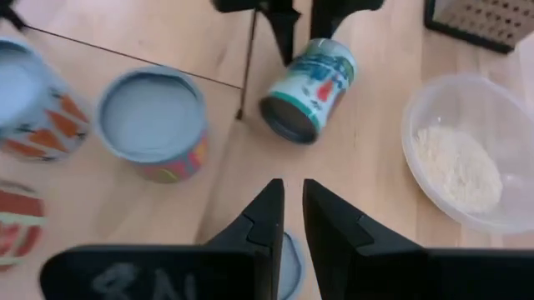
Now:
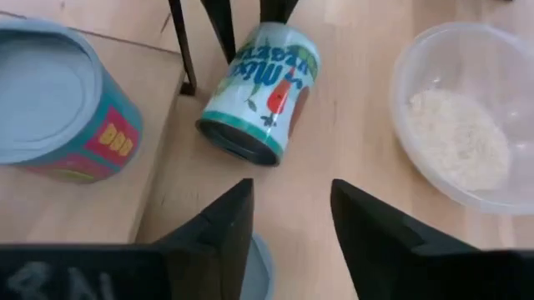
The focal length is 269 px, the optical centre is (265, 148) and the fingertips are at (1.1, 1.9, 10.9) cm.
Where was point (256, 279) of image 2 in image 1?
[290, 268]
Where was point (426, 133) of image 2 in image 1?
[429, 162]
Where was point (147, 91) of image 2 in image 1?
[215, 114]
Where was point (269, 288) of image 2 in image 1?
[300, 276]
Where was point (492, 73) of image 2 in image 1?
[487, 117]
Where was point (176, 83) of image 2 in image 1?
[235, 109]
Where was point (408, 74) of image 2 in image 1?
[416, 113]
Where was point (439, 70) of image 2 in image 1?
[443, 111]
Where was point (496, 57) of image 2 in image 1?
[491, 104]
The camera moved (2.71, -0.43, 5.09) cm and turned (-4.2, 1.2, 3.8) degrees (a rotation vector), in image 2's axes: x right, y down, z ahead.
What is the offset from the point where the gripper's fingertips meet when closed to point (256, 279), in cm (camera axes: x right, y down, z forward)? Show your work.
Same point in image 1: (290, 268)
Lens distortion: small
With the camera's turn undone = (290, 268) rotated by (4.2, -1.2, -3.8) degrees = (291, 243)
Shift in y = 243 − 279 = -36 px
Pixels from centre = 243 − 148 = 95 px
Depth = (focal length × move down − pixels from centre × move ahead) ÷ shift = (269 × (-0.43) − 95 × 5.09) ÷ (-36) = (-115.67 − 483.55) ÷ (-36) = -599.22 ÷ (-36) = 16.6 cm
Right of the camera = (x − centre x) × depth ÷ focal length = (256 − 265) × 16.6 ÷ 269 = -0.6 cm
Down from the camera = (y − centre y) × depth ÷ focal length = (279 − 148) × 16.6 ÷ 269 = 8.1 cm
Offset = (right, down, depth) − fingertips = (-0.6, 8.1, 16.6) − (1.1, 1.9, 10.9) = (-1.7, 6.2, 5.7) cm
Between the fingers? no
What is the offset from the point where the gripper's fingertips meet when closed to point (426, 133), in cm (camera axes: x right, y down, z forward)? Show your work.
Same point in image 1: (429, 162)
Lens distortion: small
With the camera's turn undone = (429, 162) rotated by (4.2, -1.2, -3.8) degrees = (421, 132)
Shift in x = 421 − 426 = -5 px, too small to triangulate
Depth ≈ 23.6 cm
Right of the camera ≈ 14.3 cm
Down from the camera ≈ -1.3 cm
Offset = (right, down, depth) − fingertips = (14.3, -1.3, 23.6) − (1.1, 1.9, 10.9) = (13.2, -3.2, 12.7) cm
Between the fingers? no
